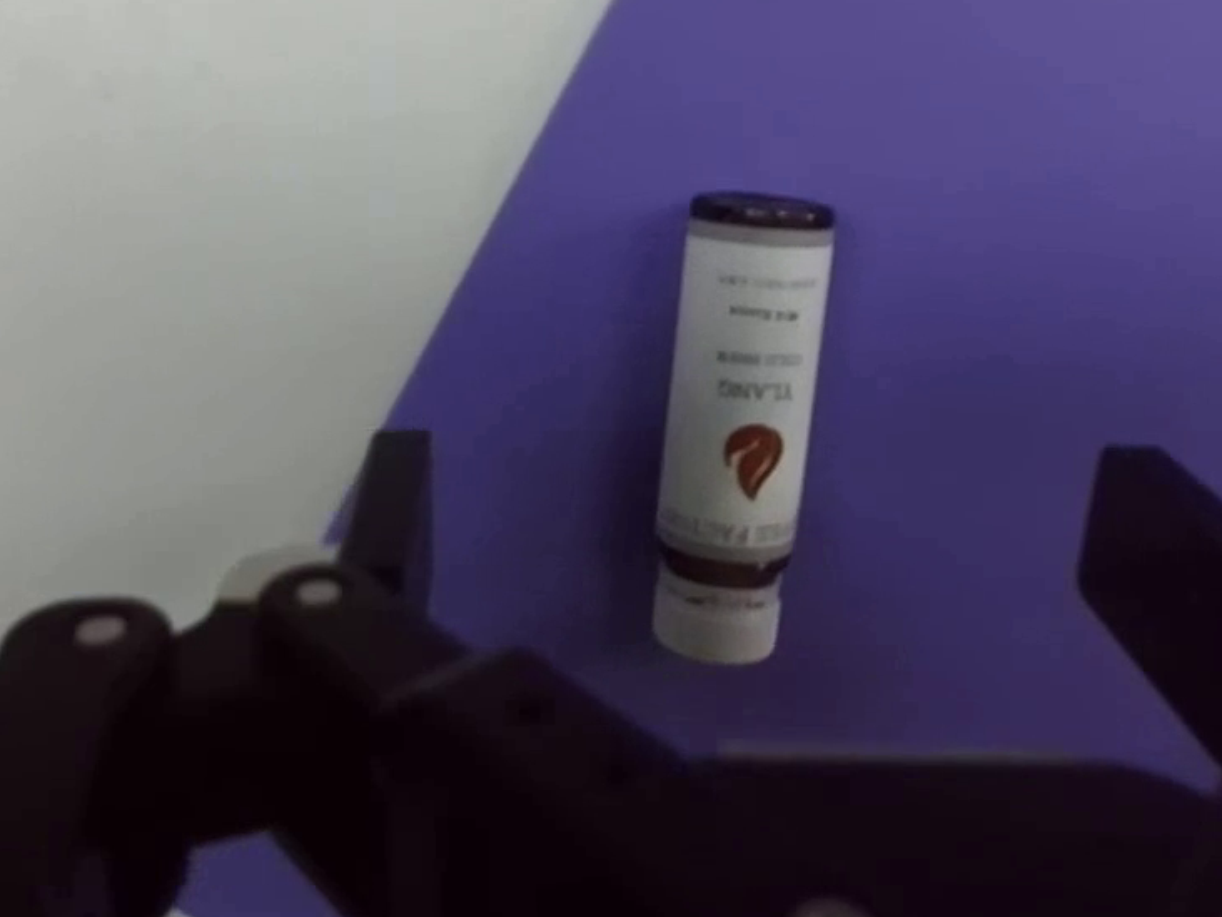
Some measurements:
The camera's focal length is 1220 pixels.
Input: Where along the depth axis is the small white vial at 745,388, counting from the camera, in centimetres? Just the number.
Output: 19.6
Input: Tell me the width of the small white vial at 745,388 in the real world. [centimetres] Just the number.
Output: 2.4
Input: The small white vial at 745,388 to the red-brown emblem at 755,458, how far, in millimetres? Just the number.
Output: 12
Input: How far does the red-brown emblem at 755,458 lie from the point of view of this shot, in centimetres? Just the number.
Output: 19.8
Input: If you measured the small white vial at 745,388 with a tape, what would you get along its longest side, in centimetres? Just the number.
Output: 8.0
